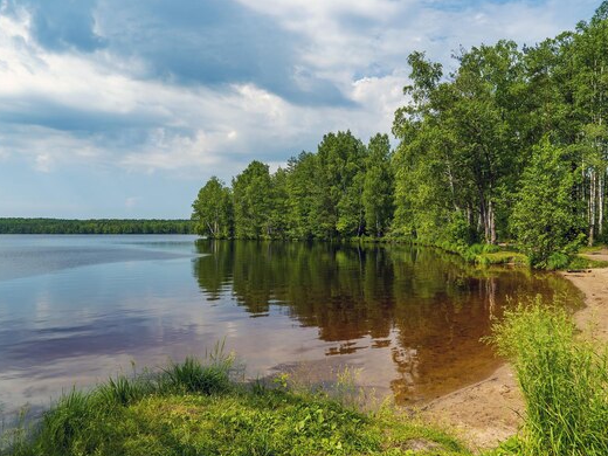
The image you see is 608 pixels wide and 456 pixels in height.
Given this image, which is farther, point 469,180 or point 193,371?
point 469,180

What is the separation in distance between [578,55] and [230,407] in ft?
163

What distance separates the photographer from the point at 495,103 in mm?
44473

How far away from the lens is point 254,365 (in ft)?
40.1

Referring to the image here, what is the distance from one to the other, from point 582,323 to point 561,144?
3729cm

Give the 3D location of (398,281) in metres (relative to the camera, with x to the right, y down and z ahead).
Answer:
(6.90, 3.90, 29.55)

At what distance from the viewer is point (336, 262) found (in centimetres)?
4369

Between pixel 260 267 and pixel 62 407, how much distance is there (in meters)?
34.2

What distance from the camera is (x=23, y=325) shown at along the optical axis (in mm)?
17633

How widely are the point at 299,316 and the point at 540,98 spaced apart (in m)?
42.6

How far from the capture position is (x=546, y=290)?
75.9ft

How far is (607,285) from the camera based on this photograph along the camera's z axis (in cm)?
2253

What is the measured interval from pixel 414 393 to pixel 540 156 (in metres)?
31.9

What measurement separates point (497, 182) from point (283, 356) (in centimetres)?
3940

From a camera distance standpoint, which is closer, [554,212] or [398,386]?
[398,386]

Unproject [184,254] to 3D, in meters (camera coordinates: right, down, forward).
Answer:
(-18.31, 4.02, 61.67)

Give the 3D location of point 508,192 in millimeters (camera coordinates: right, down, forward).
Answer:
(20360, -3555, 40186)

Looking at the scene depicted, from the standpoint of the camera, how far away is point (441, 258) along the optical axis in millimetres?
46311

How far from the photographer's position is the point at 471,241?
49.2 meters

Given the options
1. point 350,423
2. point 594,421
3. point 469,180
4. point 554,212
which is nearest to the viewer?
point 594,421

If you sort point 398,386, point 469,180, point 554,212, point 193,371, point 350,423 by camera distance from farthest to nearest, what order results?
1. point 469,180
2. point 554,212
3. point 398,386
4. point 193,371
5. point 350,423

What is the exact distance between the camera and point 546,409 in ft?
16.9

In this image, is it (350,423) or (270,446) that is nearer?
(270,446)
